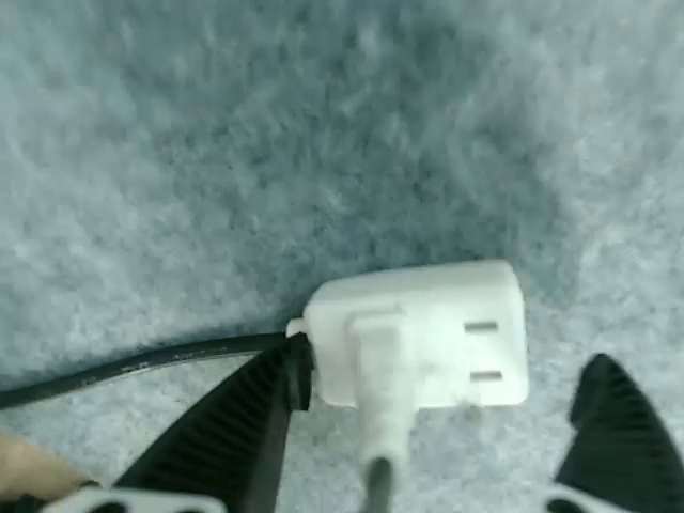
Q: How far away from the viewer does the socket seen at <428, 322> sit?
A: around 0.104 meters
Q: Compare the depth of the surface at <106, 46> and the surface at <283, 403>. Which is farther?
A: the surface at <283, 403>
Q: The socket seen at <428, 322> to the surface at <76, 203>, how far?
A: around 0.076 meters
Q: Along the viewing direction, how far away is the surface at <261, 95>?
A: around 0.086 meters
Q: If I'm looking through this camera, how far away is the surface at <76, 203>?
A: around 0.096 meters
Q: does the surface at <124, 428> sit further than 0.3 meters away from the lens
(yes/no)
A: no
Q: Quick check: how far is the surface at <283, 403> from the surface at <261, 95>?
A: around 0.062 meters
